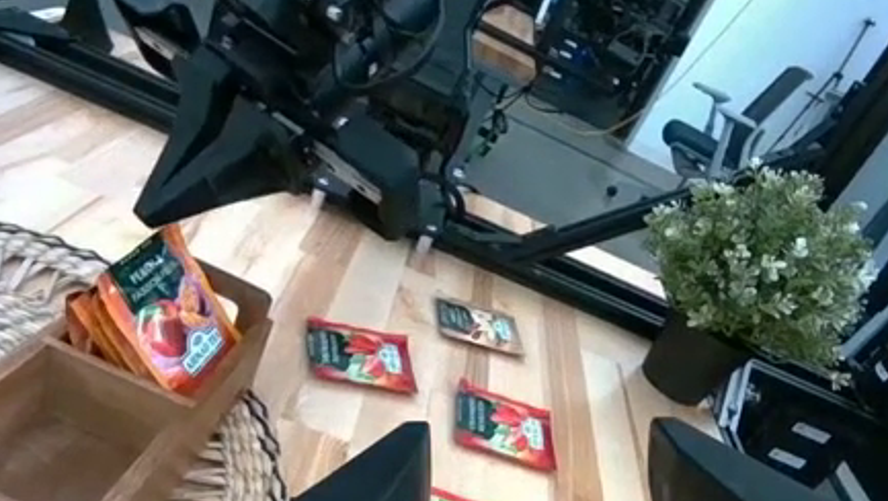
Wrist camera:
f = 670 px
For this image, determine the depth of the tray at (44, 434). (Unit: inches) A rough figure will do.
12 in.
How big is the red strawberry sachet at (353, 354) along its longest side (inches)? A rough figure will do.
3 in.
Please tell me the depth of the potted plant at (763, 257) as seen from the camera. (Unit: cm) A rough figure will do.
51 cm.
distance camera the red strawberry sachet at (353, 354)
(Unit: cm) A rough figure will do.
46 cm.
